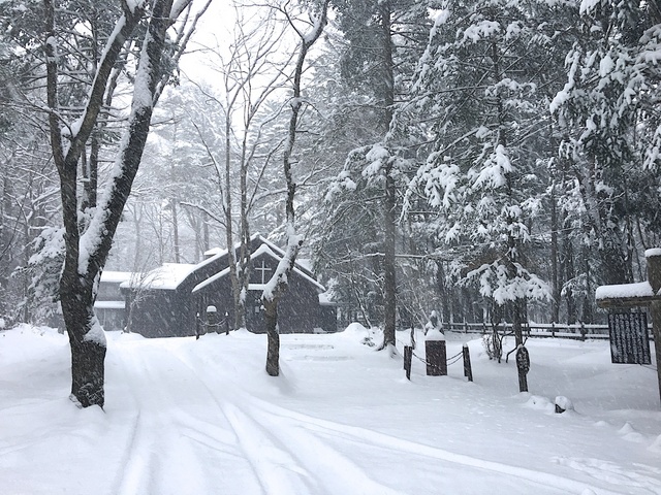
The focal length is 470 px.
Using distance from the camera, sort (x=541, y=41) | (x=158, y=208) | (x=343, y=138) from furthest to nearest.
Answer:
1. (x=158, y=208)
2. (x=343, y=138)
3. (x=541, y=41)

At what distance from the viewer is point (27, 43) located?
10.7 metres

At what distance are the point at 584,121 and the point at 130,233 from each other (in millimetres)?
52853

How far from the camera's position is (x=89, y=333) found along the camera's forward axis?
750cm

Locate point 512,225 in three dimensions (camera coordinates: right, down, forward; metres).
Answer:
(4.42, -0.54, 11.43)

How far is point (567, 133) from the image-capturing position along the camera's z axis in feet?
38.0

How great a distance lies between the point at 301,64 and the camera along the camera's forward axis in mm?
11844

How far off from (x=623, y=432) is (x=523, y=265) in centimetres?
702

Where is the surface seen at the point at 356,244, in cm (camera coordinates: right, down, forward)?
(131, -13, 2339)

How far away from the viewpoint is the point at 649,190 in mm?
13844

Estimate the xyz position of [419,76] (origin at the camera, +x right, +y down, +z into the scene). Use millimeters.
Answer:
(2441, -4671, 12883)

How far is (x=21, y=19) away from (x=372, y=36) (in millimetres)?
11063

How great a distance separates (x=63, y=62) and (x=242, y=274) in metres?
16.0

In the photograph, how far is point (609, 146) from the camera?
829 centimetres

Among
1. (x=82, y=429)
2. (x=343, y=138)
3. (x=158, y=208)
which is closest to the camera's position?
(x=82, y=429)

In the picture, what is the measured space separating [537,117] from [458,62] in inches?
99.5

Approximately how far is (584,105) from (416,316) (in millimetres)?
17738

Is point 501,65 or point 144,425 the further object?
point 501,65

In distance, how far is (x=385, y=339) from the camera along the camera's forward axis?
53.5 feet

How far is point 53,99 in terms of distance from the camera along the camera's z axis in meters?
9.09

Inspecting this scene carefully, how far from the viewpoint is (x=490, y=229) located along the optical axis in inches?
463

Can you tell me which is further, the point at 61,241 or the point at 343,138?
the point at 343,138

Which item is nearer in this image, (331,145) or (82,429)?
(82,429)
